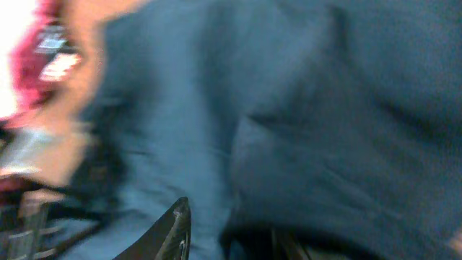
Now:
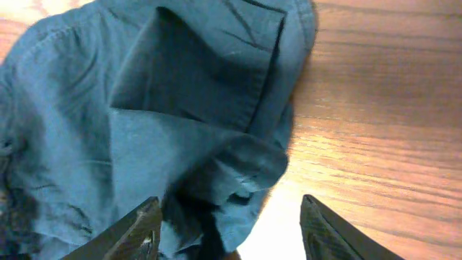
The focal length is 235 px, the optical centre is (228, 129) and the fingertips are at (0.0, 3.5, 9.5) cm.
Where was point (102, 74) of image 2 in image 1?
[248, 64]
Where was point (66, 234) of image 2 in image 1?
[154, 211]
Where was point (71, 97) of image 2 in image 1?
[209, 70]
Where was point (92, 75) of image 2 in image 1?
[237, 58]
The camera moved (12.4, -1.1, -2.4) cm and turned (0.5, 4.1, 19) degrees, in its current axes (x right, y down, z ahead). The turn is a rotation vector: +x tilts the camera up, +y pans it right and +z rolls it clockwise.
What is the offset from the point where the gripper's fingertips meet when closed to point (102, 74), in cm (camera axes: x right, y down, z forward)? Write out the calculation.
Same point in image 1: (248, 64)
Lens distortion: small
Corrected for the turn = (248, 64) rotated by (-0.5, -4.1, -19) degrees = (210, 66)
Disparity in x = 210 - 102 = 108 px
Pixels from centre = 210 - 228 = -18 px
Depth = (focal length * move right - pixels from centre * move ahead) / disparity = (235 * 12.4 - (-18) * (-2.4)) / 108 = (2914 - 43.2) / 108 = 2870.8 / 108 = 26.6 cm
Right of the camera: about -14.5 cm
Down from the camera: about -6.2 cm
Offset = (right, down, depth) - fingertips = (-14.5, -6.2, 26.6) - (0.0, 3.5, 9.5) = (-14.5, -9.7, 17.1) cm
Would the fingertips close on that exact spot? no
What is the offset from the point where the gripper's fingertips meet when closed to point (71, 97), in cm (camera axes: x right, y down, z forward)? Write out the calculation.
Same point in image 1: (209, 70)
Lens distortion: small
Corrected for the turn = (209, 70) rotated by (-0.5, -4.1, -19) degrees = (174, 84)
Disparity in x = 174 - 71 = 103 px
Pixels from centre = 174 - 228 = -54 px
Depth = (focal length * move right - pixels from centre * move ahead) / disparity = (235 * 12.4 - (-54) * (-2.4)) / 103 = (2914 - 129.6) / 103 = 2784.4 / 103 = 27.0 cm
Right of the camera: about -18.3 cm
Down from the camera: about -3.7 cm
Offset = (right, down, depth) - fingertips = (-18.3, -3.7, 27.0) - (0.0, 3.5, 9.5) = (-18.3, -7.2, 17.5) cm
Would the fingertips close on that exact spot? no
